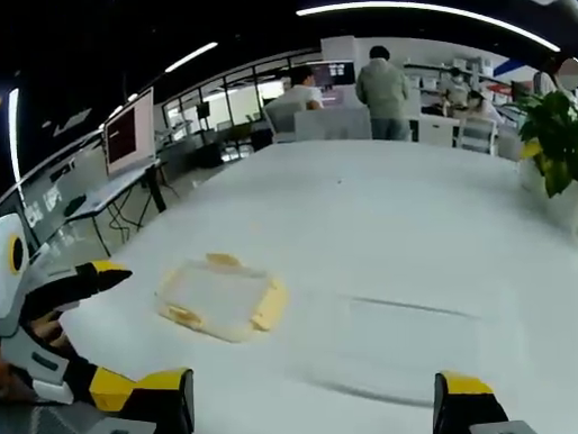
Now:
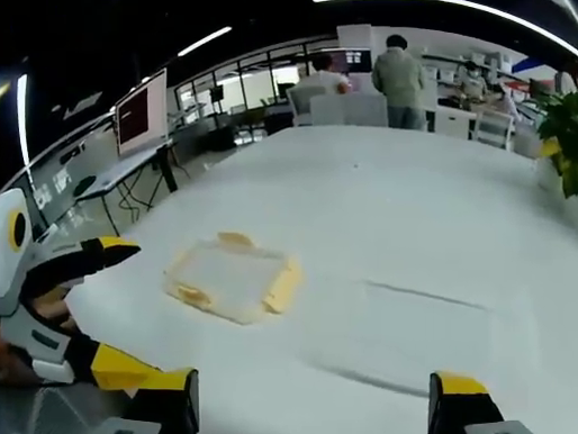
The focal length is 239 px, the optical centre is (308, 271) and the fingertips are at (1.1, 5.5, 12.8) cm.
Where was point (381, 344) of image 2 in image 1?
[370, 357]
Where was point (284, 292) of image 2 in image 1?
[271, 310]
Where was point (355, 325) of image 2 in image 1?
[343, 339]
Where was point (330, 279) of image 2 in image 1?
[315, 295]
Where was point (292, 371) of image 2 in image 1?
[283, 386]
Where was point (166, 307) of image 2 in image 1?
[159, 327]
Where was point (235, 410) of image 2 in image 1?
[231, 427]
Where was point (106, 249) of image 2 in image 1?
[99, 273]
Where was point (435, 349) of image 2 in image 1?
[424, 357]
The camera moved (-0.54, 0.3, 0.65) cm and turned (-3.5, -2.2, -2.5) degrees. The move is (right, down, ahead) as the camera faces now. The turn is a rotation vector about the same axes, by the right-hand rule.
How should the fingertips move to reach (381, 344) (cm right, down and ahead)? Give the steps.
Match in image 1: (370, 357)
Lens distortion: small
Corrected for the turn = (370, 357) rotated by (3.5, 2.2, 2.5) degrees = (375, 344)
Disparity in x = 375 - 381 = -6 px, too small to triangulate
Depth by eye ≈ 20.5 cm
Right of the camera ≈ 6.7 cm
Down from the camera ≈ 6.8 cm
Offset = (right, down, depth) - fingertips = (6.7, 6.8, 20.5) - (1.1, 5.5, 12.8) = (5.6, 1.3, 7.7) cm
Would closing now pinch that exact spot? no
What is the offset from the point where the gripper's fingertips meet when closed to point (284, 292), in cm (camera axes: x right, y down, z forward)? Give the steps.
Match in image 1: (271, 310)
Lens distortion: small
Corrected for the turn = (271, 310) rotated by (3.5, 2.2, 2.5) degrees = (279, 294)
Disparity in x = 279 - 284 = -5 px, too small to triangulate
Depth by eye ≈ 25.8 cm
Right of the camera = (x - centre x) * depth / focal length = (284 - 308) * 25.8 / 239 = -2.6 cm
Down from the camera = (y - centre y) * depth / focal length = (292 - 271) * 25.8 / 239 = 2.3 cm
Offset = (right, down, depth) - fingertips = (-2.6, 2.3, 25.8) - (1.1, 5.5, 12.8) = (-3.7, -3.2, 13.0) cm
Would closing now pinch that exact spot? no
